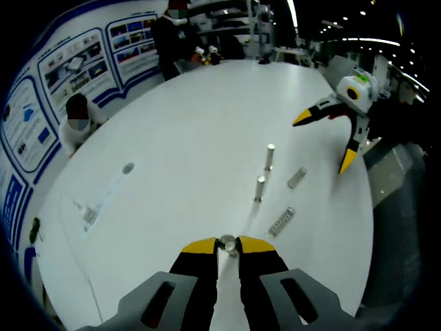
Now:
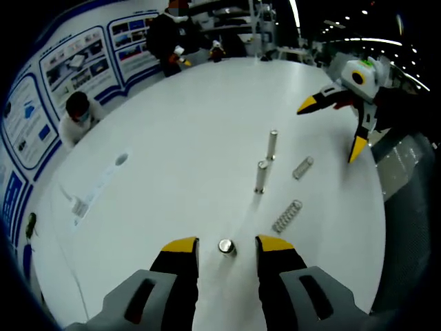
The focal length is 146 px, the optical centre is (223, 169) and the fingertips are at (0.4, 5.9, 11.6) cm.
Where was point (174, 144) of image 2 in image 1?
[179, 154]
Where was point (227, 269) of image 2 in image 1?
[230, 272]
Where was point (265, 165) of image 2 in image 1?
[263, 179]
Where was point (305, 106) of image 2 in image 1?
[300, 119]
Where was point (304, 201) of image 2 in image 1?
[297, 209]
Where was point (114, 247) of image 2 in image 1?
[126, 253]
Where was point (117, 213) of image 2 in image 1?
[128, 221]
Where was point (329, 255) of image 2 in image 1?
[318, 256]
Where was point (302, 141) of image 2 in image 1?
[297, 151]
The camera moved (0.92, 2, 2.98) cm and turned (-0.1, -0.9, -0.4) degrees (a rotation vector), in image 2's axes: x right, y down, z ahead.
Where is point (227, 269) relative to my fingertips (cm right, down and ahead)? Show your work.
Match in image 1: (230, 272)
Lens distortion: too large to triangulate
Estimated depth: about 14.7 cm
Right of the camera: about 0.5 cm
Down from the camera: about 12.2 cm
Offset = (right, down, depth) - fingertips = (0.5, 12.2, 14.7) - (0.4, 5.9, 11.6) = (0.1, 6.3, 3.1) cm
Between the fingers? no
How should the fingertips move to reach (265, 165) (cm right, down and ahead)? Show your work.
Match in image 1: (263, 179)
Lens distortion: too large to triangulate
Estimated depth: about 17.2 cm
Right of the camera: about 5.1 cm
Down from the camera: about -0.5 cm
Offset = (right, down, depth) - fingertips = (5.1, -0.5, 17.2) - (0.4, 5.9, 11.6) = (4.7, -6.4, 5.6) cm
Between the fingers? no
